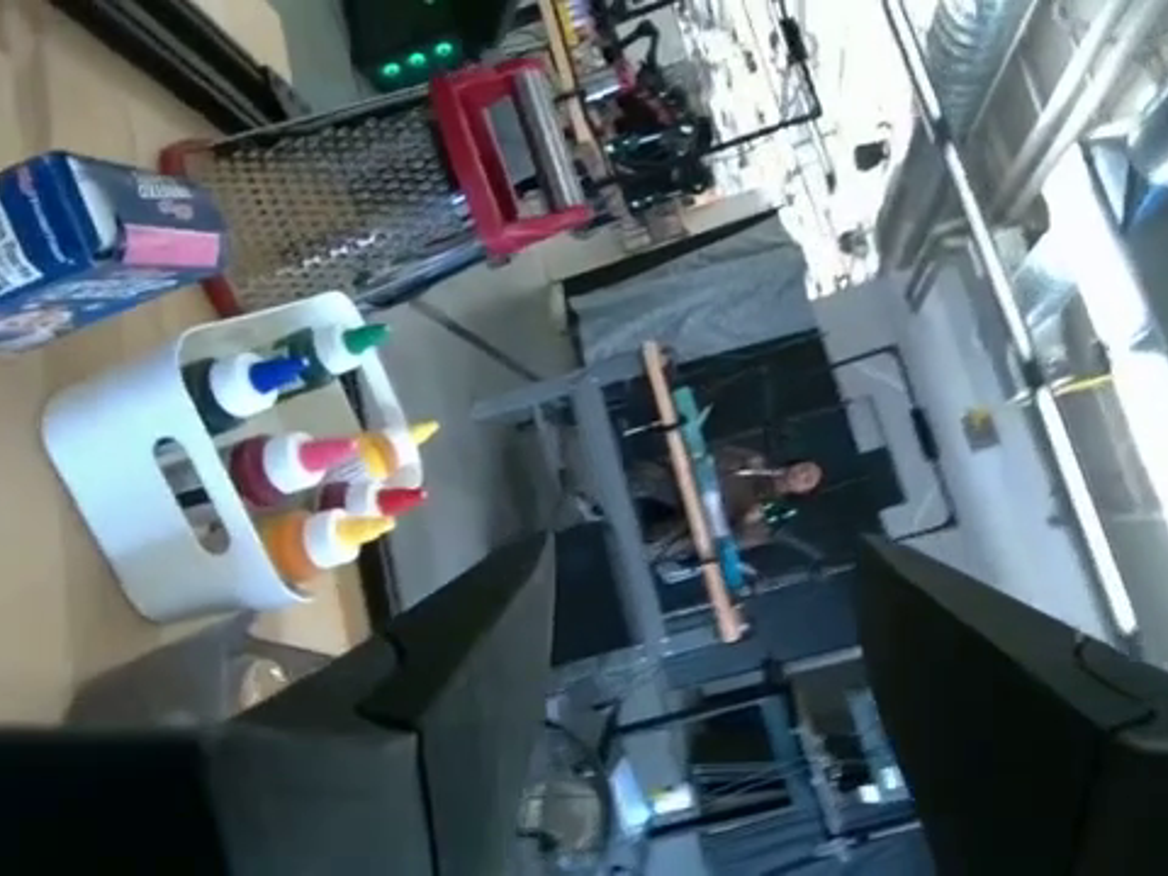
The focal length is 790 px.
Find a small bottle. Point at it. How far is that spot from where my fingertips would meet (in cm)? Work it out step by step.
Where the fingertips would meet: pixel (714, 569), depth ≈ 10.9 cm
Small bottle: pixel (234, 385), depth ≈ 34.6 cm
Forward = object depth - fingertip depth = 34.6 - 10.9 = 23.7 cm
Right of the fingertips ≈ -18.8 cm
Down from the fingertips ≈ -4.0 cm
Straight-line distance = sqrt(forward^2 + right^2 + down^2) = sqrt(23.7^2 + (-18.8)^2 + (-4.0)^2) = 30.5 cm
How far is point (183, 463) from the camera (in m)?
0.367
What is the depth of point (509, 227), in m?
0.507
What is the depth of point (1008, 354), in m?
3.527
